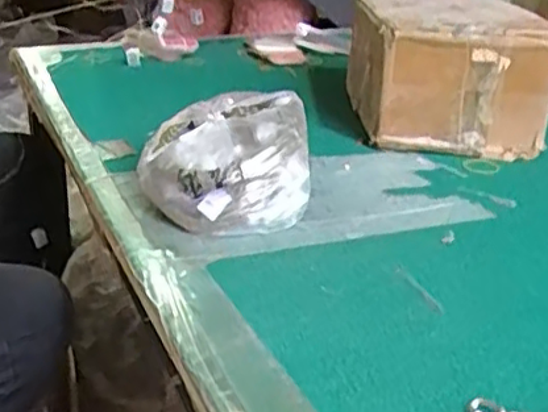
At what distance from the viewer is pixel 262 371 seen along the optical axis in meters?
0.509

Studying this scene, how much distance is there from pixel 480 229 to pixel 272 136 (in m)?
0.211

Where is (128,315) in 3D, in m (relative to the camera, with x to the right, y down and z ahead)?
(-0.242, 0.182, 1.249)

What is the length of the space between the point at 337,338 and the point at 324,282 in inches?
2.82

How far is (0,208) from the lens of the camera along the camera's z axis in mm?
1061

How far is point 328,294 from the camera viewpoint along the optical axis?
0.591 metres

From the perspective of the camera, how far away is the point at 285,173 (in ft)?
2.201

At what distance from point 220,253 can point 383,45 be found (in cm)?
32.4

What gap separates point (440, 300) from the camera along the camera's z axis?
0.597 meters

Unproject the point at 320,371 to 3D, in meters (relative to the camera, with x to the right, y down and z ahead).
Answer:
(0.031, 0.111, 0.512)

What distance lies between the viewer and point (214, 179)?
645 millimetres

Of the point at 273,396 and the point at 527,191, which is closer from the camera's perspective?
the point at 273,396

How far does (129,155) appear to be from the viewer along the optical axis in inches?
32.23

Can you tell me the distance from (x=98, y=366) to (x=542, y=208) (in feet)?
2.698

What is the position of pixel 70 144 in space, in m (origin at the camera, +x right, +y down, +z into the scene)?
(-0.231, -0.070, 0.838)

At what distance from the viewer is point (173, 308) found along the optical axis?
56.5 cm

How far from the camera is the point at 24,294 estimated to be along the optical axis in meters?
0.767

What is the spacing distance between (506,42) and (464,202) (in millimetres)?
195

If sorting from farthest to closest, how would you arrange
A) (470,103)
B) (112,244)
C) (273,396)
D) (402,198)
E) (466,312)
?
(470,103)
(402,198)
(112,244)
(466,312)
(273,396)

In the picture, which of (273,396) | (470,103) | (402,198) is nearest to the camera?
(273,396)

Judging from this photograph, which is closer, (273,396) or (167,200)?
(273,396)

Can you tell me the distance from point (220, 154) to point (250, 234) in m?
0.079

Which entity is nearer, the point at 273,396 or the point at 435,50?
the point at 273,396
